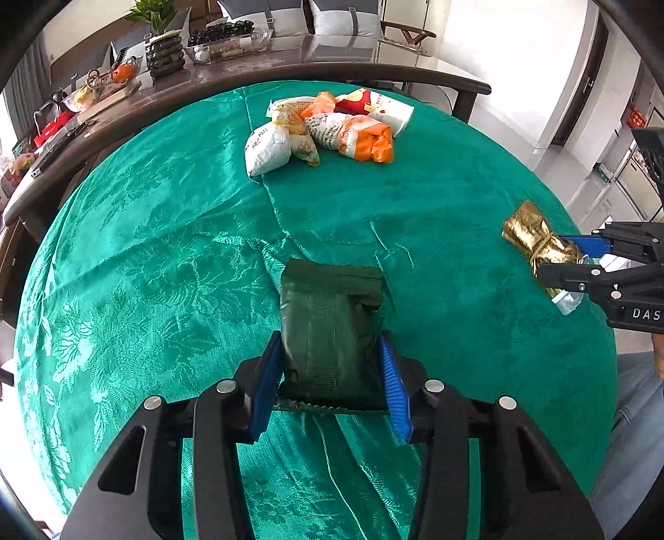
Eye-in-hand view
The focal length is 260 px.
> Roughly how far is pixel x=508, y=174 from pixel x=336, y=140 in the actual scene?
about 0.219 m
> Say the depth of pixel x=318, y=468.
about 0.091 m
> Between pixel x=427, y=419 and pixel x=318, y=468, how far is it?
about 0.061 m
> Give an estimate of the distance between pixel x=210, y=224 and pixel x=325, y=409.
about 0.141 m
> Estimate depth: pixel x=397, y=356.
about 0.094 m
